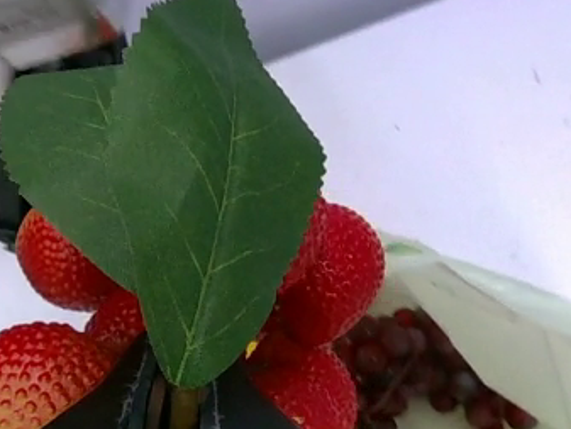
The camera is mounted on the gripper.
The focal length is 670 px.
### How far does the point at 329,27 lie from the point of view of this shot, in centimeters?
72.2 centimeters

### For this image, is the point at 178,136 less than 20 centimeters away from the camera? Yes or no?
yes

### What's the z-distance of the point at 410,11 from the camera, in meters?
0.707 meters

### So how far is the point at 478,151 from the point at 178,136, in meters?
0.531 meters

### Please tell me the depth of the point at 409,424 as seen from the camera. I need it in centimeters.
49.1 centimeters

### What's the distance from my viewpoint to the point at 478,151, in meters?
0.611 meters

